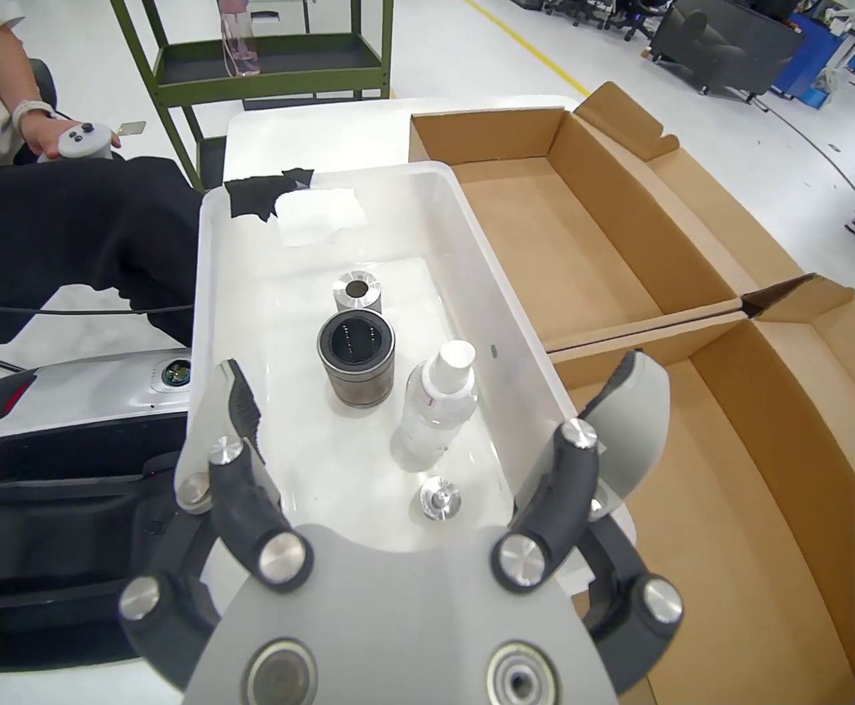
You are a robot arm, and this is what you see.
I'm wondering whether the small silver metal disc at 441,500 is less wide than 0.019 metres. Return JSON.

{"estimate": false}

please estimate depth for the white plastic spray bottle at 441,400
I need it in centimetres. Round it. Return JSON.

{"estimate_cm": 15}

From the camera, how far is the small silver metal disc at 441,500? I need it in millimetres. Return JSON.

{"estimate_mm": 230}

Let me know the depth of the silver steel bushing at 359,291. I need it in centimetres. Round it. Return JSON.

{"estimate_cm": 26}

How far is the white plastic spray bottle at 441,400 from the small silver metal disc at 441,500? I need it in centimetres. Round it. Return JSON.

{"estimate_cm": 12}

